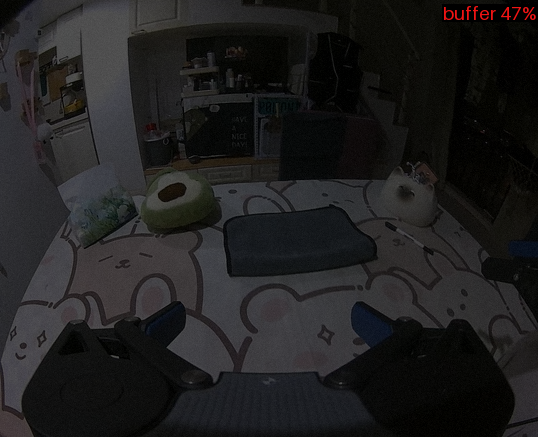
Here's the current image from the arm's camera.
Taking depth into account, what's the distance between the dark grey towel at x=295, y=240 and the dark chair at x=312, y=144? 37.8 inches
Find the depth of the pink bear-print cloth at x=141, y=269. 17.8 inches
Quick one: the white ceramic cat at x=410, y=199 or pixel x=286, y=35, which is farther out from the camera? Pixel x=286, y=35
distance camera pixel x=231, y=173 86.2 inches
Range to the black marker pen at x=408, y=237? 21.8 inches
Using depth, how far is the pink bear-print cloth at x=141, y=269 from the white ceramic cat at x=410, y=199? 25.9 inches
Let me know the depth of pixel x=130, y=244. 20.0 inches
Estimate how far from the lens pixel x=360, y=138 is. 75.1 inches
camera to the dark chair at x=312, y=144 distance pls 50.6 inches
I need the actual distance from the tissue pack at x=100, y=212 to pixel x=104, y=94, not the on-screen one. 69.8 inches
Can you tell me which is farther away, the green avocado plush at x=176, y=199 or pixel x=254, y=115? Pixel x=254, y=115
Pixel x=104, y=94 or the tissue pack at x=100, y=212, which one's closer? The tissue pack at x=100, y=212
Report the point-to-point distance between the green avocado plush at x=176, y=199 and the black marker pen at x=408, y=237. 21.8 inches
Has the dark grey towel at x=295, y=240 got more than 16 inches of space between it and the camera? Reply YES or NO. YES
